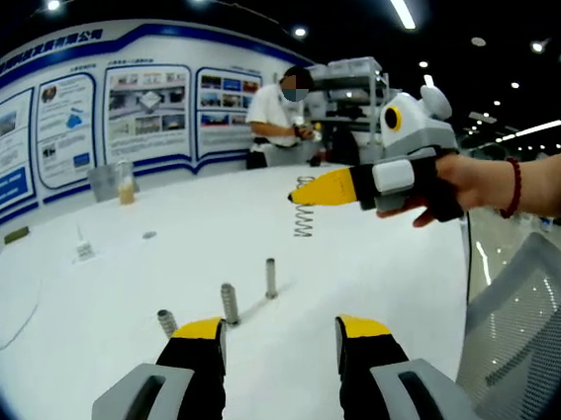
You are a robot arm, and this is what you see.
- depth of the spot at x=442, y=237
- 42.2 cm.
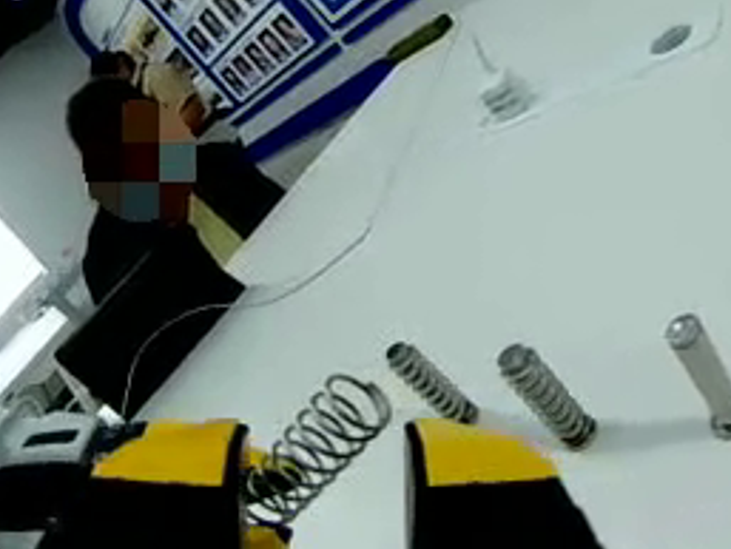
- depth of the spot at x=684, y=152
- 31.2 cm.
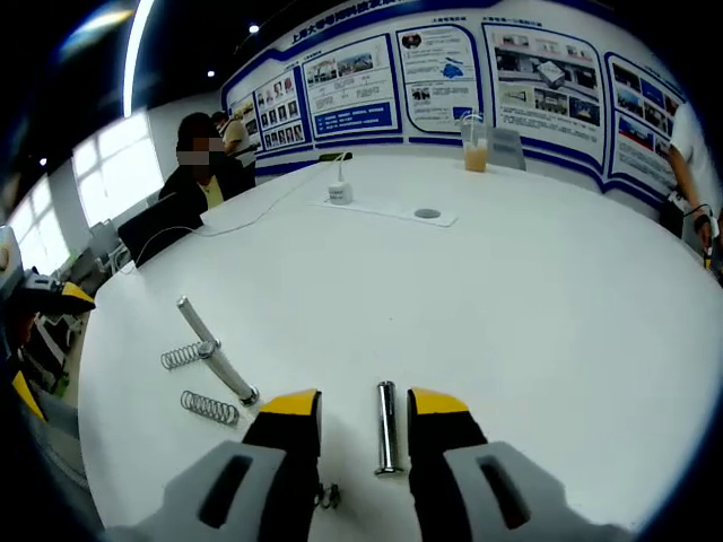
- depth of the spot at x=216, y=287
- 26.2 cm.
